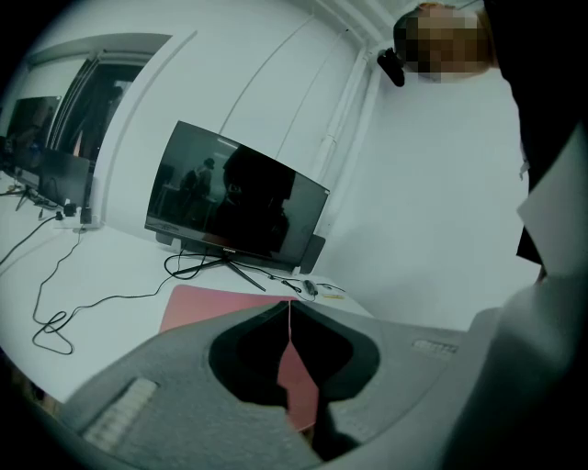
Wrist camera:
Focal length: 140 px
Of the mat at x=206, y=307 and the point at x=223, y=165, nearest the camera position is the mat at x=206, y=307.
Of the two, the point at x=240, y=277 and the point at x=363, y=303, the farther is the point at x=363, y=303.
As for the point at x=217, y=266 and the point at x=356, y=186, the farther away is the point at x=356, y=186.
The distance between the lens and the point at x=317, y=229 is 864 mm.
